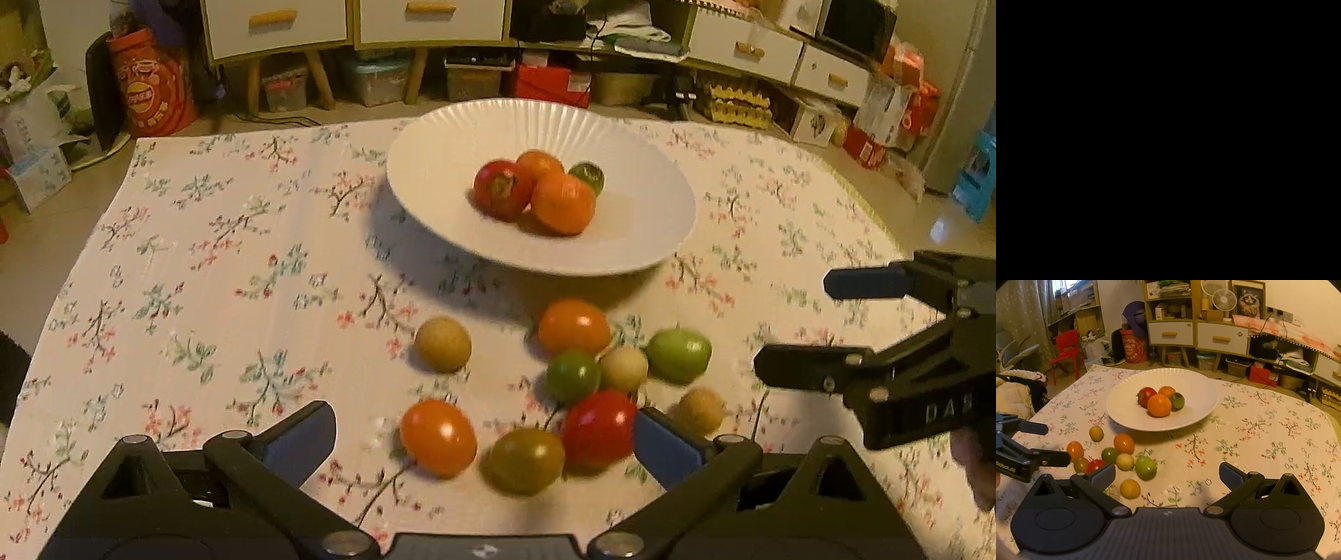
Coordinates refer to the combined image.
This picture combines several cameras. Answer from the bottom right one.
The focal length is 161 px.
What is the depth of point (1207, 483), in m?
0.197
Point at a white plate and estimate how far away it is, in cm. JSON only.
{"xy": [1124, 411], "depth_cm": 28.7}
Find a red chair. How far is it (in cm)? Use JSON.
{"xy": [1067, 348], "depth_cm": 136.8}
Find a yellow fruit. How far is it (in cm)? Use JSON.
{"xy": [1130, 488], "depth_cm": 18.1}
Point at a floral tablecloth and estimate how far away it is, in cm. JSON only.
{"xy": [1254, 441], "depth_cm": 23.7}
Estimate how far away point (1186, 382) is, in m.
0.344
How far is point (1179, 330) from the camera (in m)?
1.031
